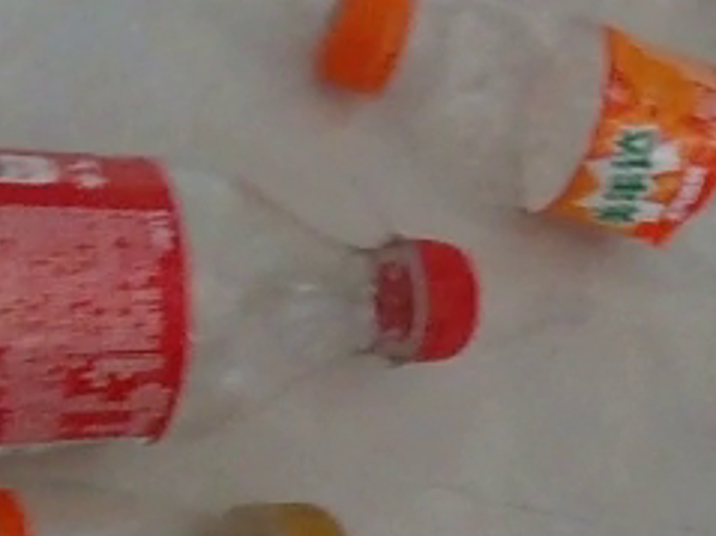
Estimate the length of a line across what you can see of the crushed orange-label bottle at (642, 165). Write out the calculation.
Physical span ≈ 5.1 cm
Opposite edges: (619, 233), (681, 58)
Span in the image = sqrt((681 - 619)^2 + (233 - 58)^2) = 186 px
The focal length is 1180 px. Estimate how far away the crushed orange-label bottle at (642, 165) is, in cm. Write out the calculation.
Depth = focal length * physical span / span in the image = 1180 * 5.1 / 186 = 32.4 cm
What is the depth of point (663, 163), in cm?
32.1
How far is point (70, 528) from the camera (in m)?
0.244
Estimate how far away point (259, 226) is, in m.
0.256
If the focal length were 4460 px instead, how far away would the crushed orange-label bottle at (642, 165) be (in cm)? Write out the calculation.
Depth = focal length * physical span / span in the image = 4460 * 5.1 / 186 = 122.3 cm
